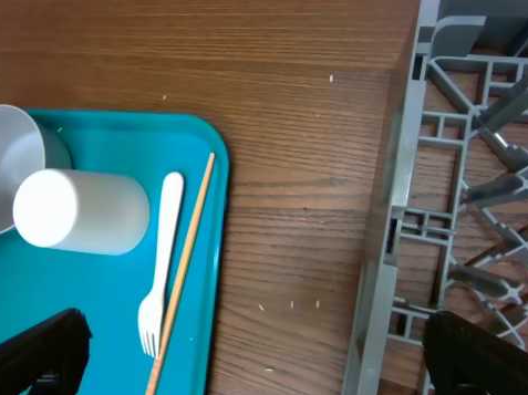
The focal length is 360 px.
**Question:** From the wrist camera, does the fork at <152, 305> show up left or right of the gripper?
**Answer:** left

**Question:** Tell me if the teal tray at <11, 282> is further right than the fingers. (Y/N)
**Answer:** N

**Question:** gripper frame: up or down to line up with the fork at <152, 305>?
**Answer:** down

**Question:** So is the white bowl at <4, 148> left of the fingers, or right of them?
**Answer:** left

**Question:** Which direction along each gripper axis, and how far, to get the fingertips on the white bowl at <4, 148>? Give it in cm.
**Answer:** 25.8 left, 3.4 down, 27.7 forward

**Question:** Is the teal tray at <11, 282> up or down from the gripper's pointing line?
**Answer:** down

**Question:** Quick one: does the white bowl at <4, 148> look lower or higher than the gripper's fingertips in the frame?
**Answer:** higher

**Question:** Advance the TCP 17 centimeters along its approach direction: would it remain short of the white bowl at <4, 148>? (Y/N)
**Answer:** Y

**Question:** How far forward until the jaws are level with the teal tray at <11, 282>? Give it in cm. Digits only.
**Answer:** 21.6

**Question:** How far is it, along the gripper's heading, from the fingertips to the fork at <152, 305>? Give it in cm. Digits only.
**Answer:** 16.2

